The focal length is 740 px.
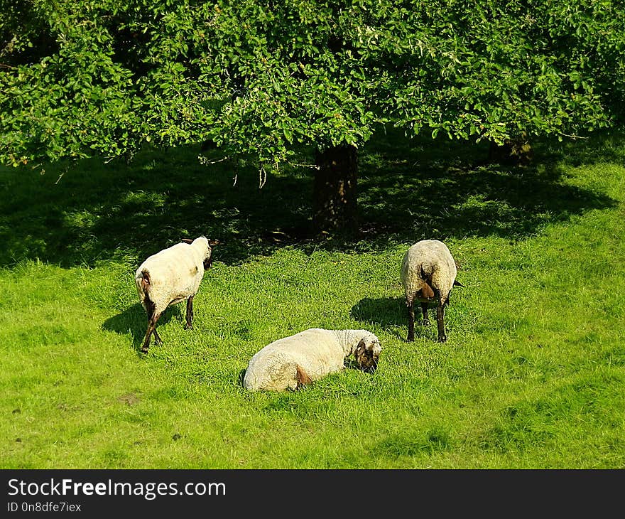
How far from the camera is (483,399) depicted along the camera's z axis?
1103 cm

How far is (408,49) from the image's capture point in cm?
1560

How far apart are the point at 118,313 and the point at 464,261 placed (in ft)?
25.4

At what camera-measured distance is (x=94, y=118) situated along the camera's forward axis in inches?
596

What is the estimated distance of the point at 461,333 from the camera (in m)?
13.3

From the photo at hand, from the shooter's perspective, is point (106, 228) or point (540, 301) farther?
point (106, 228)

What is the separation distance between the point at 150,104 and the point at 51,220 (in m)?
7.75

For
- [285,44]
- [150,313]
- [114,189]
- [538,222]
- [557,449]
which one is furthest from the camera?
[114,189]

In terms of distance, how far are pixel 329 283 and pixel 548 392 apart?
6.13m

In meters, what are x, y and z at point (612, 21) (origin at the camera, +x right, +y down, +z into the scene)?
(6.79, -5.38, 16.64)

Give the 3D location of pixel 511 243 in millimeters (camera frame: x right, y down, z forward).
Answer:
(4871, -391, 17984)

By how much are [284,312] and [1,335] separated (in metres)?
5.45

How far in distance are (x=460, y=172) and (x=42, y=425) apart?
1684 centimetres

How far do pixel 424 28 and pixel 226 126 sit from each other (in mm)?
4774

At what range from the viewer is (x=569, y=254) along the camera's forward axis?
16938mm

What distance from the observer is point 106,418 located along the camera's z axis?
10891 mm

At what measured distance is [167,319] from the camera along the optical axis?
46.6ft

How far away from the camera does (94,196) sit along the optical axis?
75.7ft

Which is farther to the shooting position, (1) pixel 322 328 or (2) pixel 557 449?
(1) pixel 322 328

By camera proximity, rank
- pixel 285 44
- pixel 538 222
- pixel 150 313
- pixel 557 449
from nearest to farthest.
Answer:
pixel 557 449 → pixel 150 313 → pixel 285 44 → pixel 538 222

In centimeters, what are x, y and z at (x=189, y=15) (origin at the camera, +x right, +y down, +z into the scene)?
(-259, -515, 1554)

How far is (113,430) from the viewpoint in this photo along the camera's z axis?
1051cm

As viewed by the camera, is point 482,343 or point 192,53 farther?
point 192,53
